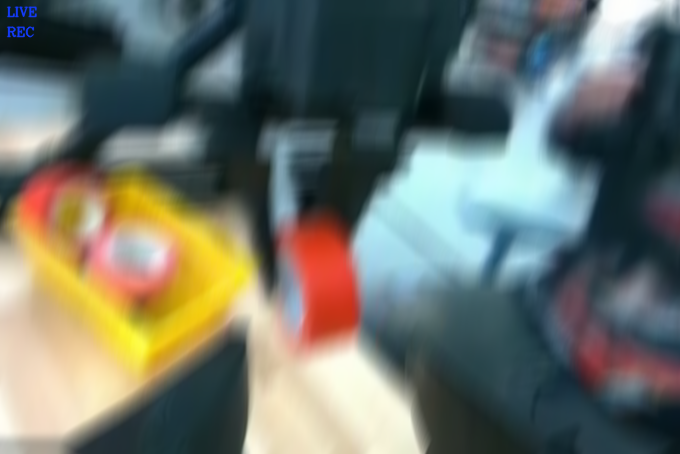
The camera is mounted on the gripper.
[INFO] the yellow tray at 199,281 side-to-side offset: Left 80 mm
